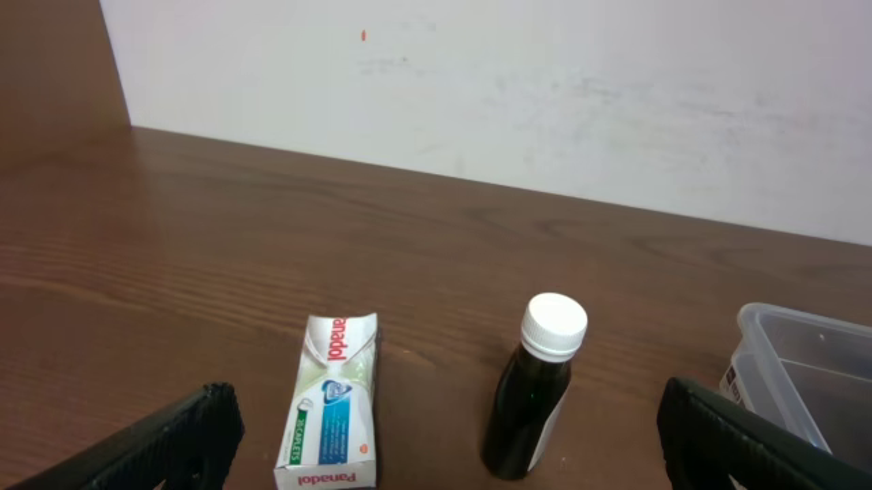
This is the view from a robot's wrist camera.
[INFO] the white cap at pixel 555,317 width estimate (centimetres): 2.8
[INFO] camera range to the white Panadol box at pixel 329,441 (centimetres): 23.3
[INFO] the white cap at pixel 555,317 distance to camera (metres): 0.213
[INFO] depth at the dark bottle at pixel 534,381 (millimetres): 220
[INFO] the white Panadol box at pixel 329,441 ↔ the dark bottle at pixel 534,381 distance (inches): 4.4
